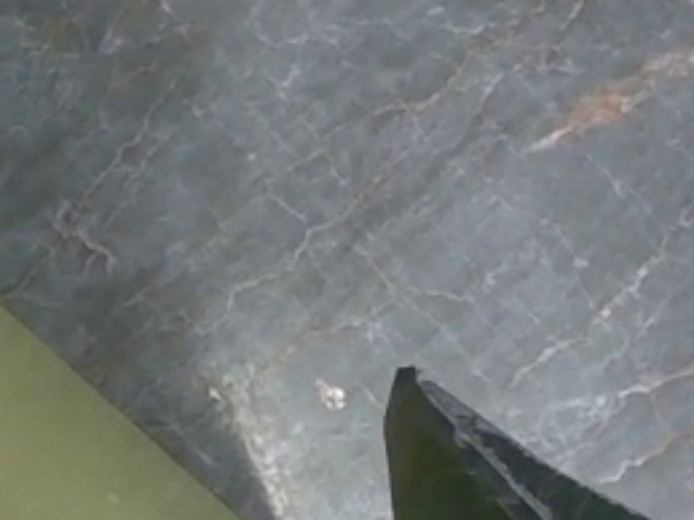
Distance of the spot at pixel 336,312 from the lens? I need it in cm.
~34.1cm.

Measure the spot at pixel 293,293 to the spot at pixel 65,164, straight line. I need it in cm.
~7.5cm.

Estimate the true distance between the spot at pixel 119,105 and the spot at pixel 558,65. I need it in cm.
~12.8cm.

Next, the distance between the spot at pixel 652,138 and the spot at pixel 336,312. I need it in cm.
~10.6cm.

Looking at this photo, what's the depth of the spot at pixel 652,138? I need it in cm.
~35.7cm.

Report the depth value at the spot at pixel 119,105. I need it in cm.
~32.5cm.

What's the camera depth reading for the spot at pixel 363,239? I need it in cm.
~34.2cm.

